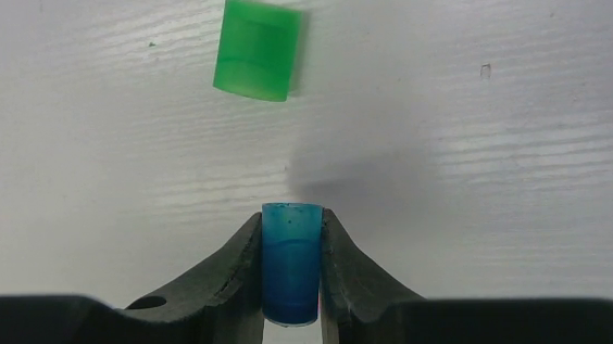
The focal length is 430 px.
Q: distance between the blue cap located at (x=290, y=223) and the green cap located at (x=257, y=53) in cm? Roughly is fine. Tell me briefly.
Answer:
About 6 cm.
